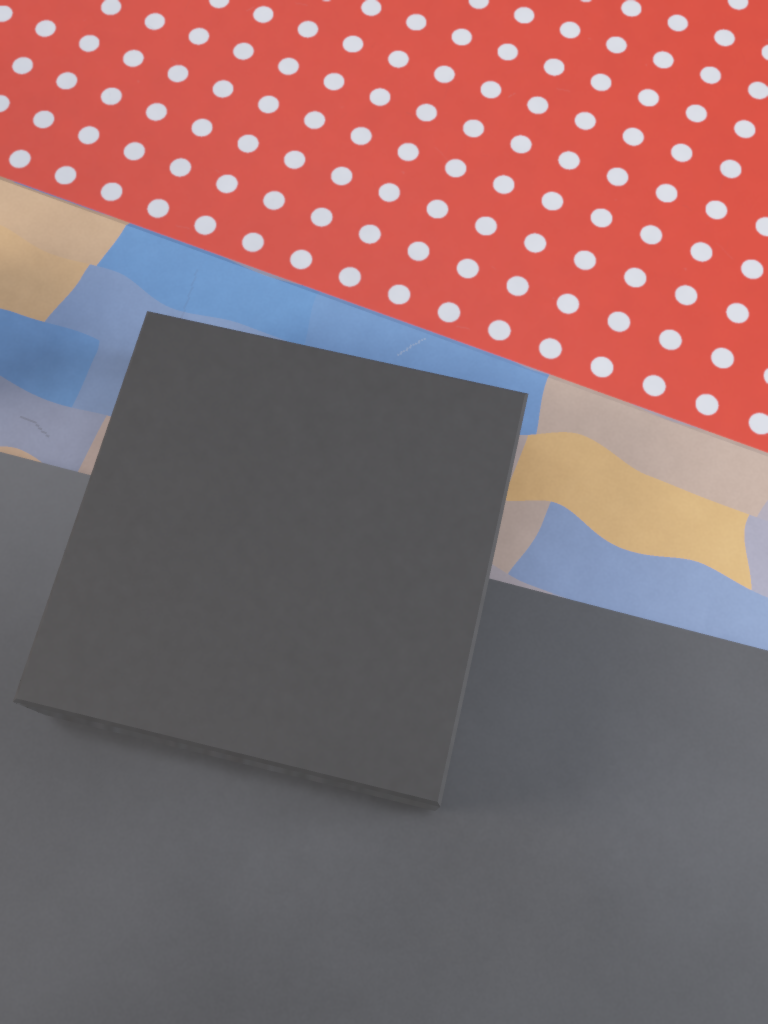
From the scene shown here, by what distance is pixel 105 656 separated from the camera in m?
0.22

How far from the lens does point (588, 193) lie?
3.876ft

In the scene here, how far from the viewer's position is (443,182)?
46.67 inches

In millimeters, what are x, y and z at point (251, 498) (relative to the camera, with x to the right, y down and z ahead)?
(-29, -3, 232)

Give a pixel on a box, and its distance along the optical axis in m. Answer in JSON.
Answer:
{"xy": [281, 560], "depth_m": 0.228}

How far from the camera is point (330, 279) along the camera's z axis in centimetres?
114.7

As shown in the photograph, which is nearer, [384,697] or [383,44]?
[384,697]

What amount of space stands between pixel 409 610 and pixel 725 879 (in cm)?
9.2

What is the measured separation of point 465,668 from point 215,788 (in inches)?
2.52

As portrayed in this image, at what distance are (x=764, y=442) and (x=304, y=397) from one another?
0.94 meters

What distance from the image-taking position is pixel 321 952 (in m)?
0.23

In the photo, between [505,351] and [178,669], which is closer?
[178,669]

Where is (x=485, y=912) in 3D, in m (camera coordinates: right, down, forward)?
(0.022, 0.087, 0.229)

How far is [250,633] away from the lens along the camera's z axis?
0.22 metres

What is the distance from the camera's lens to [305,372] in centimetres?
24.2

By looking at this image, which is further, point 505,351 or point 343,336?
point 505,351

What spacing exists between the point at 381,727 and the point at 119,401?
3.71 inches

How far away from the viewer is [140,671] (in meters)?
0.22
